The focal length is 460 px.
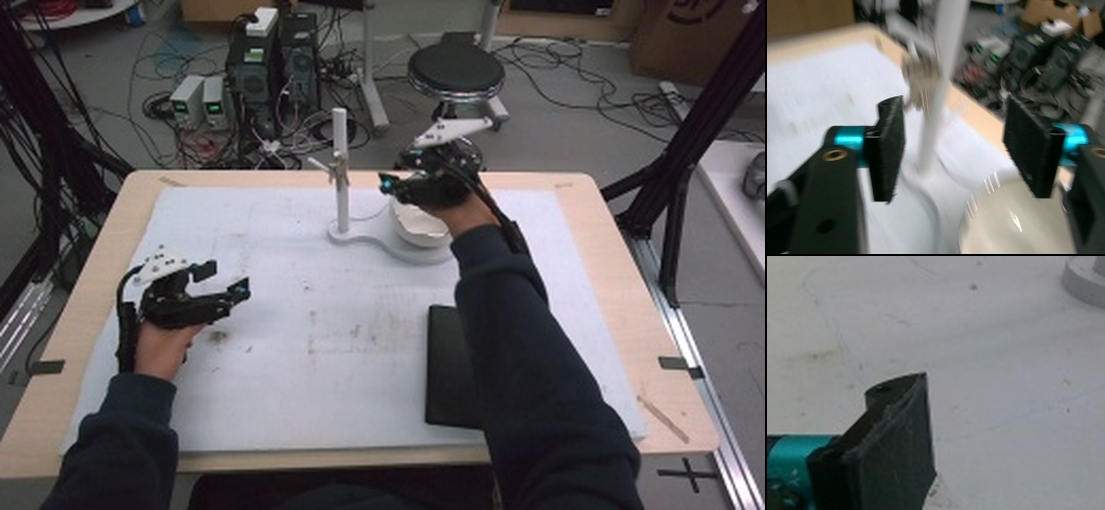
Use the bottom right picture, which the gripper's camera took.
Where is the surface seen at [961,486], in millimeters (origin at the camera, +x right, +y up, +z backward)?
(10, -41, -182)

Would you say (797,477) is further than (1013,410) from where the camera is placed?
No

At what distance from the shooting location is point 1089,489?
17.7 centimetres

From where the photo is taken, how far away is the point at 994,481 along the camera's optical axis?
183 mm

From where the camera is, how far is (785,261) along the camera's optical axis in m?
0.320

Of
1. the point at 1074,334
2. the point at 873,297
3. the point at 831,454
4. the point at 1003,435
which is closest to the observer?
the point at 831,454

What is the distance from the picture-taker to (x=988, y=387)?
22.7 cm

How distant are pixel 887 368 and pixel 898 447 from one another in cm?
15.3

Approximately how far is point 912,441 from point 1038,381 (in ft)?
0.483

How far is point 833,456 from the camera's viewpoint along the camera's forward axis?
2.91 inches

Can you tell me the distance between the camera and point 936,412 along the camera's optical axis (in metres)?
0.214

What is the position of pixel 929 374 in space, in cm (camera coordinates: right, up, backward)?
(-0.2, 0.4, -23.5)

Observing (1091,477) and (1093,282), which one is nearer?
(1091,477)

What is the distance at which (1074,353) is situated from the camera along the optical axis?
0.811ft

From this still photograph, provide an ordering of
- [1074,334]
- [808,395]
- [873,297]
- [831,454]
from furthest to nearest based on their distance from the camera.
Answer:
[873,297] > [1074,334] > [808,395] > [831,454]

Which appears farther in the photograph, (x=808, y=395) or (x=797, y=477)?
(x=808, y=395)

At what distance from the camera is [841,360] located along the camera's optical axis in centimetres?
24.3

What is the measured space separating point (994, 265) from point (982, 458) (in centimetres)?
17.7

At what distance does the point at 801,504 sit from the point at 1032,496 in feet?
0.377

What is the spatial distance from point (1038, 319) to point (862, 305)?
103mm

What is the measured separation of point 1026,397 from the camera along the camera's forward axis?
0.722ft

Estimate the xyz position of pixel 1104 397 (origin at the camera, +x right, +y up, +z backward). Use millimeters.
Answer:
(84, -7, -219)

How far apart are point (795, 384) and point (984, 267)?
0.516ft
